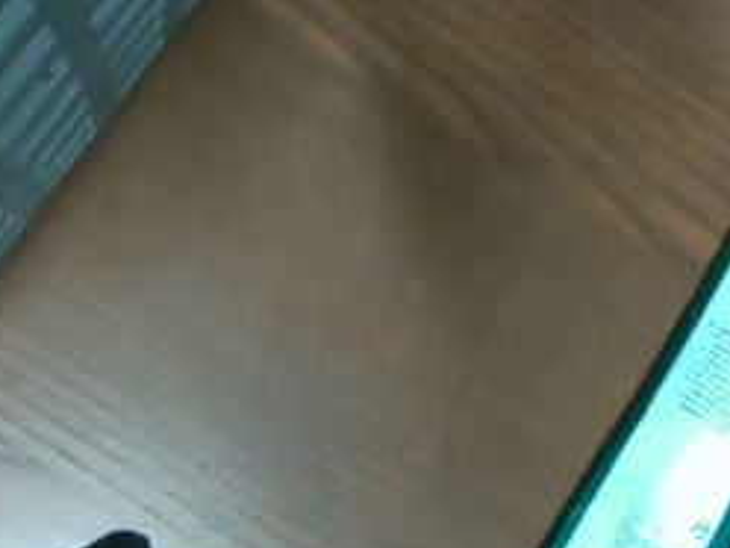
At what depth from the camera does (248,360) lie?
368 mm

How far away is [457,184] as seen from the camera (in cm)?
38.0

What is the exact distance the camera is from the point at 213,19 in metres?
0.38

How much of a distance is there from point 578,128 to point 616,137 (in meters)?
0.02

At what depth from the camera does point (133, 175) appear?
37.0 centimetres

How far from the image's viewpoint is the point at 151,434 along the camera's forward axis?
1.191ft

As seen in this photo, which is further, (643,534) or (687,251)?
(687,251)

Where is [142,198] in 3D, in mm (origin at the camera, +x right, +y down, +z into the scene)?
(-78, -28, 369)

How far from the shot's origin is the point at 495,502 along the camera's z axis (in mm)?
371

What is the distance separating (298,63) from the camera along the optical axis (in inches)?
14.90

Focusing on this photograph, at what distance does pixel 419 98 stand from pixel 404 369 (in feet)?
0.35

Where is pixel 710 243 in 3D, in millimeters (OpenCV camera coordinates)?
(147, -13, 387)

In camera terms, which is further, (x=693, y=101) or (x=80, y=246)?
(x=693, y=101)

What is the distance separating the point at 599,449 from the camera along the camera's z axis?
37.5 cm

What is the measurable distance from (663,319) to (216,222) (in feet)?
0.59

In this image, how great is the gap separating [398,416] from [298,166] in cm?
10.3

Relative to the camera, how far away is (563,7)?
0.39 m

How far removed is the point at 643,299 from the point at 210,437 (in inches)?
6.92

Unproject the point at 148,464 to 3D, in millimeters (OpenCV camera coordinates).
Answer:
(-74, 67, 362)

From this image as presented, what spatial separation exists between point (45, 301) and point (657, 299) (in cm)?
23.1
